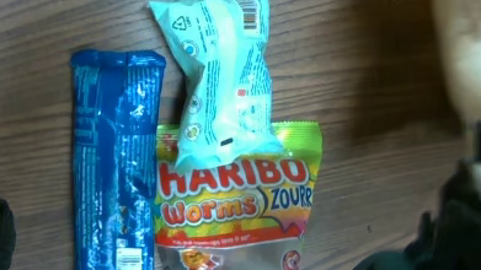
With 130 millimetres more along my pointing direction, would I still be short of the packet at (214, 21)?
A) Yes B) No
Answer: A) Yes
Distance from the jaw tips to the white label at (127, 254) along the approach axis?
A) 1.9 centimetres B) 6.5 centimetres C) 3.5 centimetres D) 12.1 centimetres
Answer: D) 12.1 centimetres
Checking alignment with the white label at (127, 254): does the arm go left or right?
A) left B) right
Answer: A) left
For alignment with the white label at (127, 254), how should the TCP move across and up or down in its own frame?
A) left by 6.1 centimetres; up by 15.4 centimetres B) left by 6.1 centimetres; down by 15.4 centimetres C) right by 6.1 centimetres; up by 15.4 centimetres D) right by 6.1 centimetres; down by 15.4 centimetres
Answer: B) left by 6.1 centimetres; down by 15.4 centimetres
